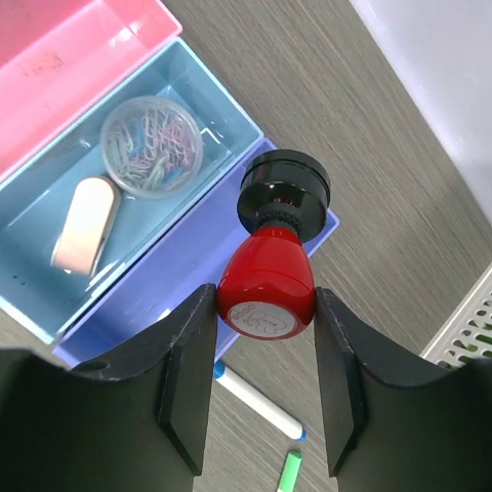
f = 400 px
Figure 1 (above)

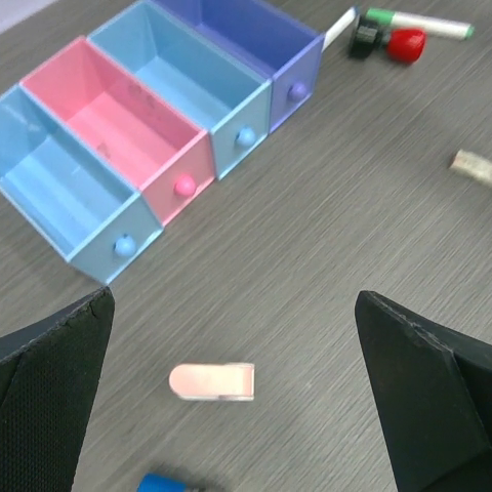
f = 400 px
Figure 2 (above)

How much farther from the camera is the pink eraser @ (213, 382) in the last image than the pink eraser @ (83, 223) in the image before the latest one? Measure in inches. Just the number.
2.5
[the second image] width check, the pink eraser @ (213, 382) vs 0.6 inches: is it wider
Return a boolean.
True
